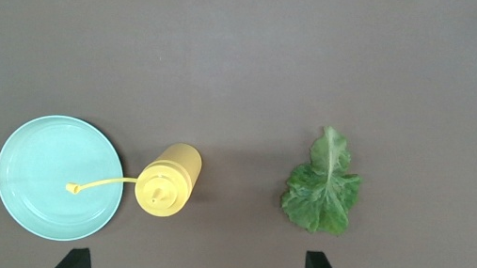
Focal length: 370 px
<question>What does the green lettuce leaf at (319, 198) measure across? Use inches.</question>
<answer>4.2 in</answer>
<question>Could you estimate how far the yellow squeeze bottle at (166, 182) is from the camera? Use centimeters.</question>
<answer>40.5 cm</answer>
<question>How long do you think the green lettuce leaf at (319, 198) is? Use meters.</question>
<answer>0.157 m</answer>
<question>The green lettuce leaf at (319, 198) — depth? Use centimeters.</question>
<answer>56.4 cm</answer>
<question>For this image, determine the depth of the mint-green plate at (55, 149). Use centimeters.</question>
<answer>57.3 cm</answer>
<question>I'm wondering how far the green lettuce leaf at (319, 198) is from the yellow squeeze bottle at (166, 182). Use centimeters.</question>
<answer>26.8 cm</answer>
